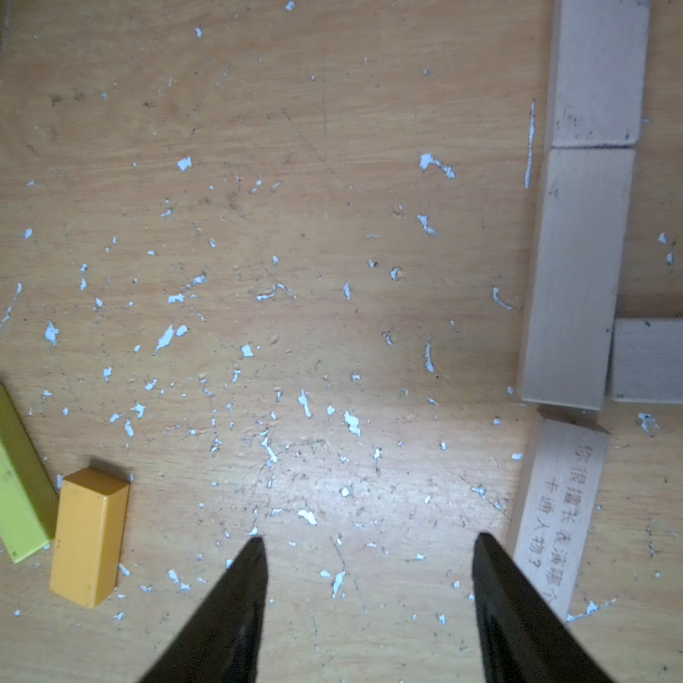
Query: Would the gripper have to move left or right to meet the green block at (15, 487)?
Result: left
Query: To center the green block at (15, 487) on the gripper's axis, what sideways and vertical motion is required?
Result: Left 7.3 inches, down 2.7 inches.
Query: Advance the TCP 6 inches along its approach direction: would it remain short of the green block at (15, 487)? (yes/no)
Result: No.
